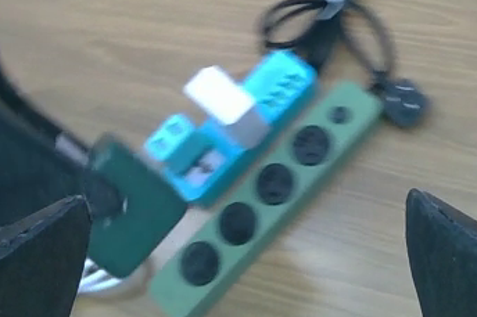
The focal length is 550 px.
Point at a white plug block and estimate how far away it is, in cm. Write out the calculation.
Pixel: (223, 100)
Endpoints: (197, 74), (263, 138)
Apparent size = √((263 − 197)² + (138 − 74)²) = 92 px
True size ≈ 7.7 cm
Distance = focal length × true size / apparent size = 550 × 7.7 / 92 = 46.0 cm
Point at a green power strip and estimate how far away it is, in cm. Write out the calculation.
Pixel: (276, 190)
Endpoints: (164, 312), (366, 92)
Apparent size = √((366 − 164)² + (312 − 92)²) = 299 px
True size ≈ 24.8 cm
Distance = focal length × true size / apparent size = 550 × 24.8 / 299 = 45.6 cm
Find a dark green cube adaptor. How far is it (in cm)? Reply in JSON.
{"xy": [125, 236], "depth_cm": 28.9}
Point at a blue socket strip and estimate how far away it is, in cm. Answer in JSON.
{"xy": [201, 159], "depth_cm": 48.3}
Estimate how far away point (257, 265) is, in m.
0.465
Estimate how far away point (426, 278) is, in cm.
12.9
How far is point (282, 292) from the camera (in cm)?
45.1
